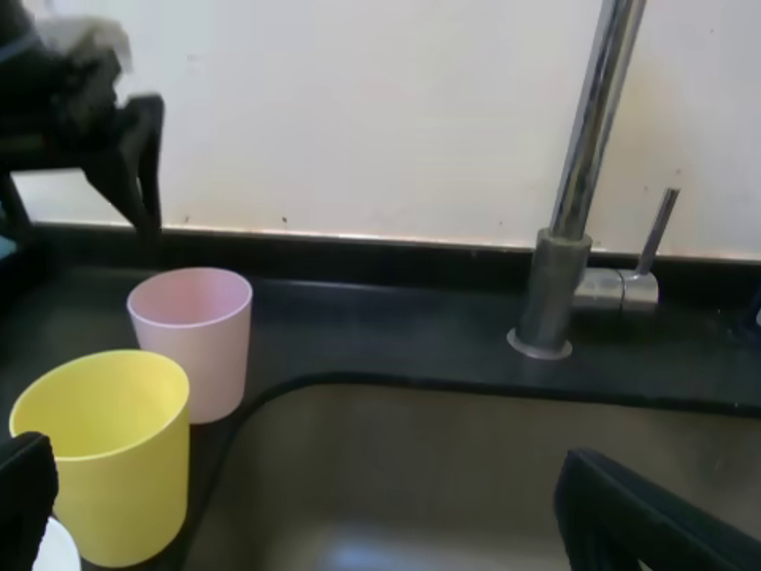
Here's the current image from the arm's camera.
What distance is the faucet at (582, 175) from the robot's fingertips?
31.6 cm.
